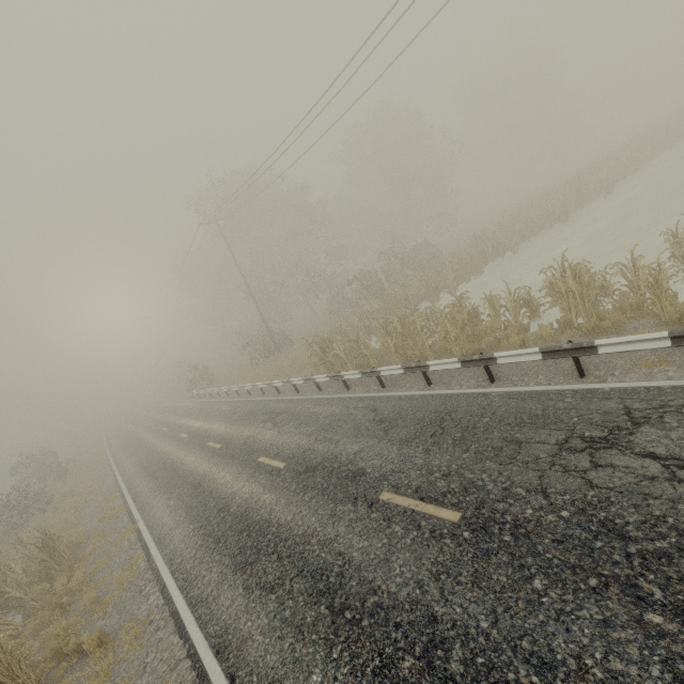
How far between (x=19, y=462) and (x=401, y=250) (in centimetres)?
3422

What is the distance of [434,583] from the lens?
15.1 feet

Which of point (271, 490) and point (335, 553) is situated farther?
point (271, 490)

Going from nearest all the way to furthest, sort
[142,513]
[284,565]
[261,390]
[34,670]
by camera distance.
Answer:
1. [284,565]
2. [34,670]
3. [142,513]
4. [261,390]

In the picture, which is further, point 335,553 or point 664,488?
point 335,553

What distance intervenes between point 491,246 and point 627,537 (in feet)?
66.8

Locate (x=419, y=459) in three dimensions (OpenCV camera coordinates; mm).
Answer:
(1611, 2433, 7109)

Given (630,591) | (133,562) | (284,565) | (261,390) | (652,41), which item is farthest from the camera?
(652,41)

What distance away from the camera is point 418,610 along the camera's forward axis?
441 centimetres

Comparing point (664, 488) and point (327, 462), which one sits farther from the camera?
point (327, 462)

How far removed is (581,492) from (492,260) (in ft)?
62.3

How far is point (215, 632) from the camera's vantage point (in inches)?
233

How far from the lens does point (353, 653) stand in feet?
14.4

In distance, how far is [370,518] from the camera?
6.28m

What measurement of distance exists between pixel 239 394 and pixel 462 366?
694 inches

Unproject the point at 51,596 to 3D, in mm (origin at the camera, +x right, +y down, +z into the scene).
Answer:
(-8126, 7139, 9578)

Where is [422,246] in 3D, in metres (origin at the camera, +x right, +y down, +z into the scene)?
(6.84, -8.11, 29.00)

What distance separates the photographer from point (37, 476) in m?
26.3
